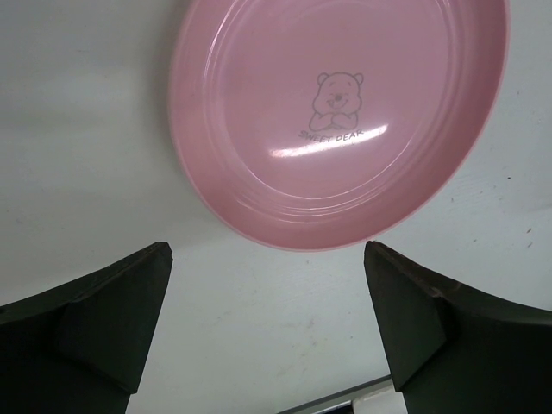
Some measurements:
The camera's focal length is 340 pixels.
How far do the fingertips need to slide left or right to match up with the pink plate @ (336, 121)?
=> For the fingers to line up with the pink plate @ (336, 121), the hand should shift 43 mm right.
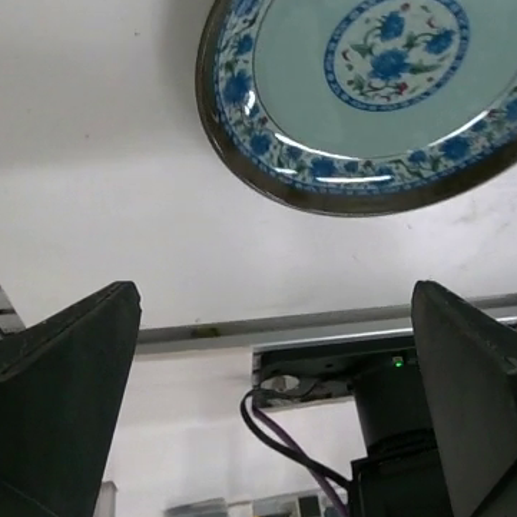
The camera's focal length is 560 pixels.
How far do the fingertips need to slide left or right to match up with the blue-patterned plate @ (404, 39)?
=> For the fingers to line up with the blue-patterned plate @ (404, 39), the hand should shift 46 mm right.
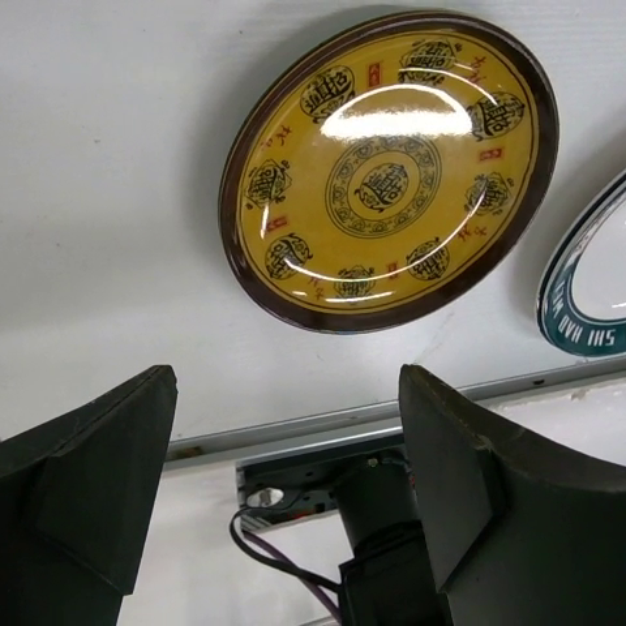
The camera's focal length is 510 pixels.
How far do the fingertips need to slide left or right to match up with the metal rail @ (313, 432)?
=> For the fingers to line up with the metal rail @ (313, 432), the hand should shift 13 mm right.
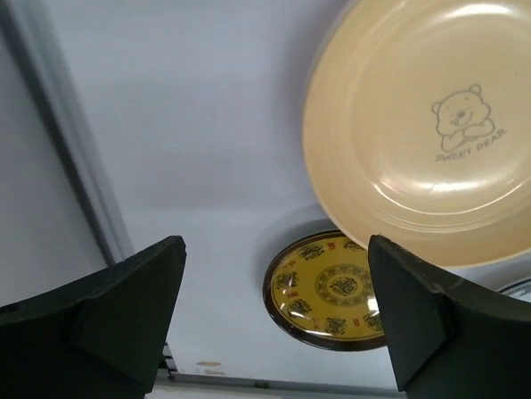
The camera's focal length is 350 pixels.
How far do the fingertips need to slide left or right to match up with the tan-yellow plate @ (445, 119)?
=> For the fingers to line up with the tan-yellow plate @ (445, 119), the hand should shift 112 mm right.
